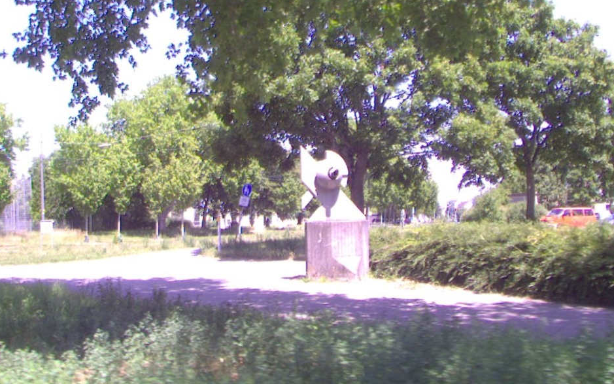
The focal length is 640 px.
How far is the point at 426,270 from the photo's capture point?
1476 centimetres

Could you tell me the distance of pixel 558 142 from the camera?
30544 mm

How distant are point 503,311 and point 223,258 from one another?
15785 mm

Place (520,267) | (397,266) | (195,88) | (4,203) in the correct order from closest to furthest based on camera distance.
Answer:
(195,88)
(520,267)
(397,266)
(4,203)

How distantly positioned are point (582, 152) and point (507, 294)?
1801 centimetres

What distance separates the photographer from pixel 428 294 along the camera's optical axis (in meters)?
12.9

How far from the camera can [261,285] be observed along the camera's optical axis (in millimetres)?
15491

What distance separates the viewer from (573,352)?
21.4ft

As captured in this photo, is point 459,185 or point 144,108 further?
point 144,108

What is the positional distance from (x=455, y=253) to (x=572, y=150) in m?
17.4

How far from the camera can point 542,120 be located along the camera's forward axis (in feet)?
85.0

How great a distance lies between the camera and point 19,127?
56.8 meters

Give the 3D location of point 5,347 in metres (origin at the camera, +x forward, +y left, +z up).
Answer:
(7.18, 3.51, -1.74)

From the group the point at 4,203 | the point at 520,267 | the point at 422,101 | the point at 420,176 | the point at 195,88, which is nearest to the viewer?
the point at 195,88

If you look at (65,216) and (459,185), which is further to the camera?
(65,216)

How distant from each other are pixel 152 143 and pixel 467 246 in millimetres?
52207

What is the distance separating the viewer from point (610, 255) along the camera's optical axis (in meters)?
10.9

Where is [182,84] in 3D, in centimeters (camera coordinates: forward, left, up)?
(835, 163, 134)

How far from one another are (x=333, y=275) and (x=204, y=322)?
26.8 ft

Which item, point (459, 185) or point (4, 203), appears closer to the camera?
point (459, 185)

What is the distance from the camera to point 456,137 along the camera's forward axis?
21.4 m

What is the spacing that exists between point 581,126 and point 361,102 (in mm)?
8920

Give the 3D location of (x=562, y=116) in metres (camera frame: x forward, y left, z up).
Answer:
(27.53, -10.56, 2.96)
